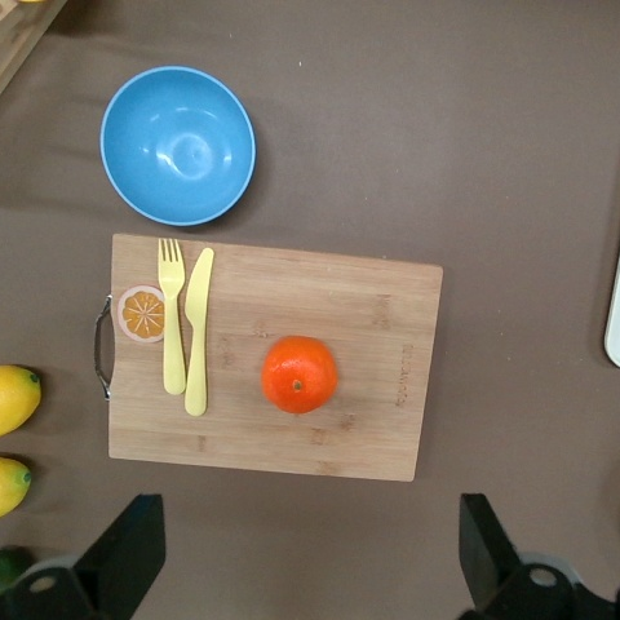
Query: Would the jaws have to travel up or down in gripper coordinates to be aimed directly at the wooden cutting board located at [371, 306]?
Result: up
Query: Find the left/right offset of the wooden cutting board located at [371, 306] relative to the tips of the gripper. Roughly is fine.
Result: right: 4 cm
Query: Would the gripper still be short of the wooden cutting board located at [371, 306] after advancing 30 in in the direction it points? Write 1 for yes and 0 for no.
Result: 0
